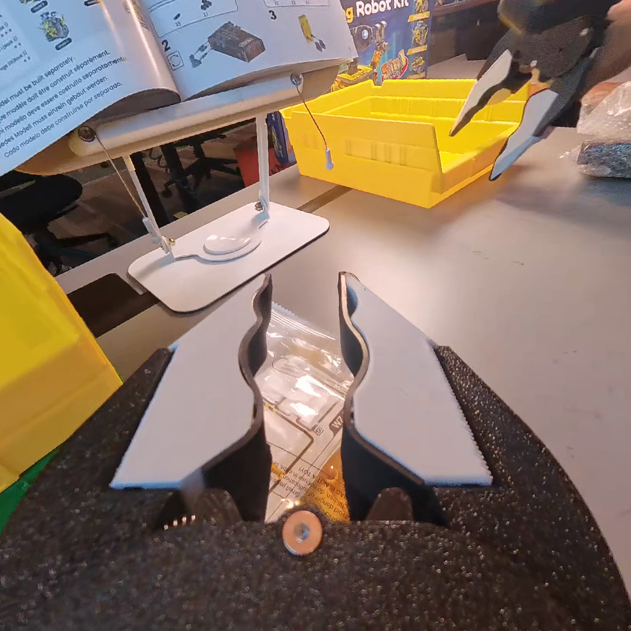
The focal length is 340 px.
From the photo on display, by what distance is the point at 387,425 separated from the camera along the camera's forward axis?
0.242 feet

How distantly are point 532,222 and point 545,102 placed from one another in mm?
121

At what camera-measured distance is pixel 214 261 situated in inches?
16.38

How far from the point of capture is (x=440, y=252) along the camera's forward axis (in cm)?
37.4

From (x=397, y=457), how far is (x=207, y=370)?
0.162 feet

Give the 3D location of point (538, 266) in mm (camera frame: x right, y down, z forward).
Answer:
(213, -47, 333)

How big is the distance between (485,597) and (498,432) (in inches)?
1.32

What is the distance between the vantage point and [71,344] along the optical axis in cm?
17.2

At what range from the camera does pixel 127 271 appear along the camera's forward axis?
439 millimetres

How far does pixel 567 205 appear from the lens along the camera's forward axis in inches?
16.17

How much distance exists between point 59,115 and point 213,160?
258.0 cm

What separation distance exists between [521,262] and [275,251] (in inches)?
10.39

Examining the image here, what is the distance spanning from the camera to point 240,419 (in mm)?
74

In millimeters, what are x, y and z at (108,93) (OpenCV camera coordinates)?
(-149, -159, 245)

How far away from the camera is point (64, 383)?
176 millimetres

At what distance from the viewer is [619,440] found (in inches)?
7.99

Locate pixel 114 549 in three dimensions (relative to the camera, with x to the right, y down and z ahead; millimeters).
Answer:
(-31, 36, 53)

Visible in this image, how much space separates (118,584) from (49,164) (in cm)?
32.6
